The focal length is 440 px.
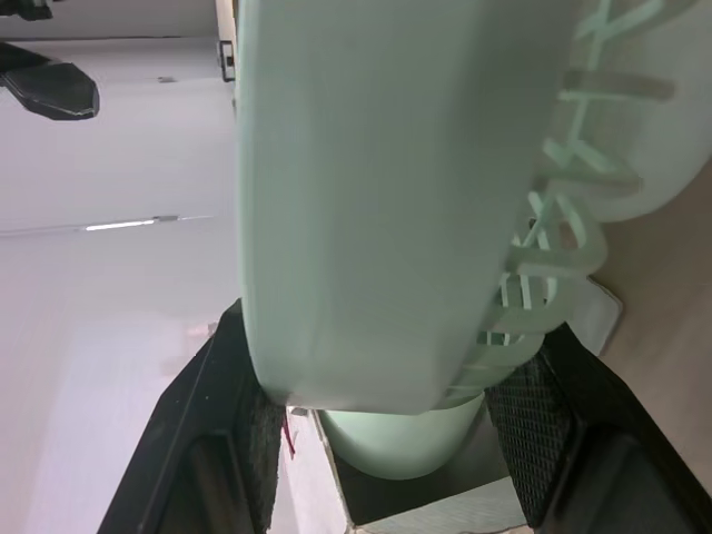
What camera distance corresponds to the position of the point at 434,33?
4.7 centimetres

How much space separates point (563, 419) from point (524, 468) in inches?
0.65

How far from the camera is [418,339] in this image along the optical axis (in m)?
0.059

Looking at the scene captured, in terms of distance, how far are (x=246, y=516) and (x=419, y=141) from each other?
60mm

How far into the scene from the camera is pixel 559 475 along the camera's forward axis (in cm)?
6.3

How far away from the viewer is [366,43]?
0.156ft

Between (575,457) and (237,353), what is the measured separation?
0.052 meters

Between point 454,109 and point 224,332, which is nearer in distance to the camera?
point 454,109

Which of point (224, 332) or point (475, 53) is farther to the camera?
point (224, 332)

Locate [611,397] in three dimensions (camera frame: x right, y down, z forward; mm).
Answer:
(36, 19, 61)

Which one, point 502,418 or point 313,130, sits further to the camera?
point 502,418

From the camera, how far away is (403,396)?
2.64 inches

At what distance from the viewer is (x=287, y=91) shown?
4.9 centimetres

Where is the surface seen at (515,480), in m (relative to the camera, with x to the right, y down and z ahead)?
(0.028, 0.038, 0.076)

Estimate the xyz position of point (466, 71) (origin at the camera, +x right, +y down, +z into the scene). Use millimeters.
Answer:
(13, -22, 50)

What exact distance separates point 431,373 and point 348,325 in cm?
1.5

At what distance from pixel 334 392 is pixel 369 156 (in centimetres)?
3.5

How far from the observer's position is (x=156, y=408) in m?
0.063

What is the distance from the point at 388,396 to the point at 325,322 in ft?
0.061

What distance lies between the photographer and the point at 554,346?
0.222ft

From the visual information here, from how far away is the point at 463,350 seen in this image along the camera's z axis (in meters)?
0.061
